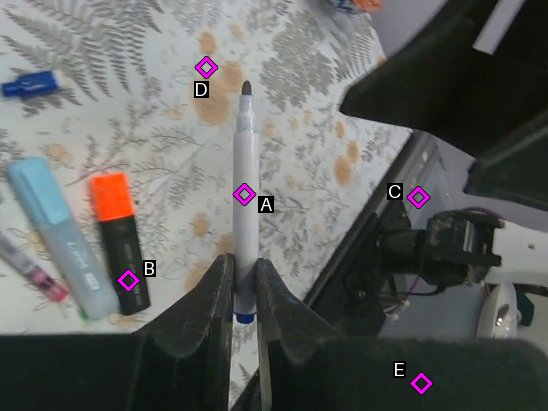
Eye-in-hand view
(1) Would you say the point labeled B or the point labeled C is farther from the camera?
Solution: point labeled C
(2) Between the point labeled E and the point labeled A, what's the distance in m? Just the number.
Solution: 0.108
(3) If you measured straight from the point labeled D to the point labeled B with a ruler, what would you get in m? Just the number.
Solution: 0.209
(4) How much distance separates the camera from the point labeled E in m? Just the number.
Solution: 0.032
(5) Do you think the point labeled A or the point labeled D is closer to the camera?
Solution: point labeled A
